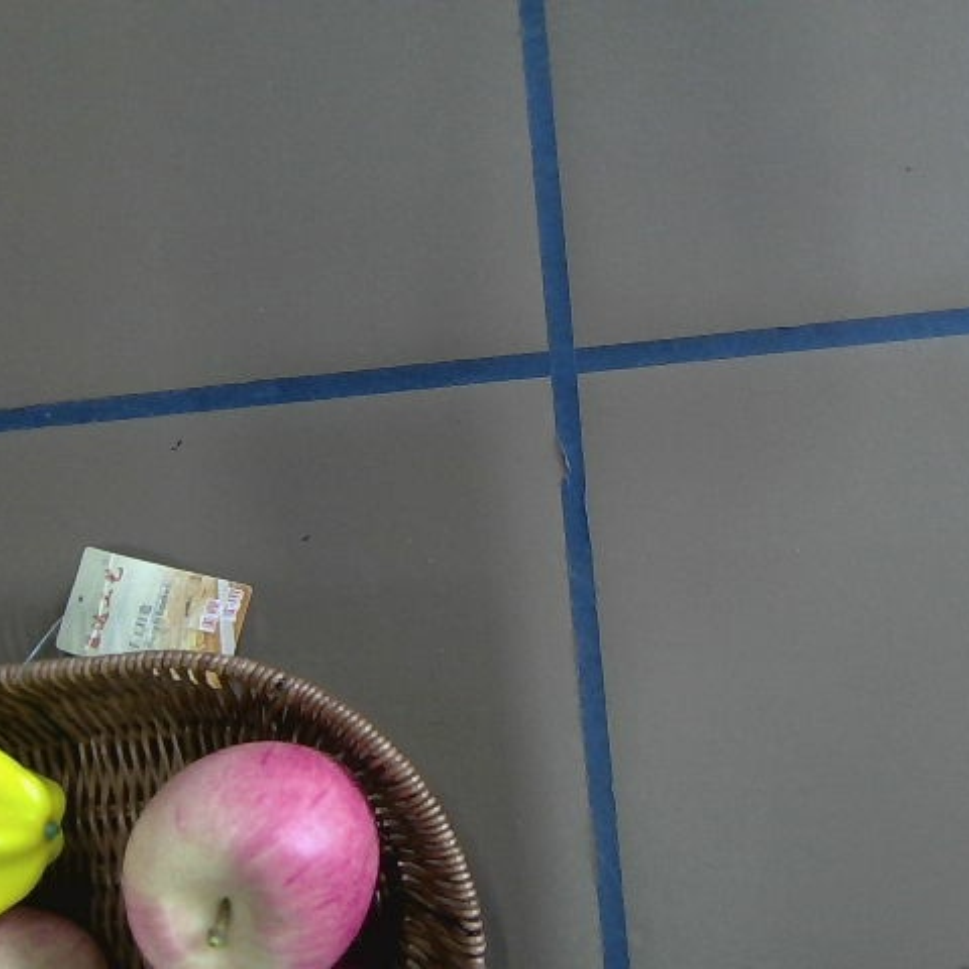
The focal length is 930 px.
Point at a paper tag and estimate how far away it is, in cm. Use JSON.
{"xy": [154, 604], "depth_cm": 37.1}
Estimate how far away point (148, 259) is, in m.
0.379
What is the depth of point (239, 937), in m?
0.295
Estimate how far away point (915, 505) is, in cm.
36.1
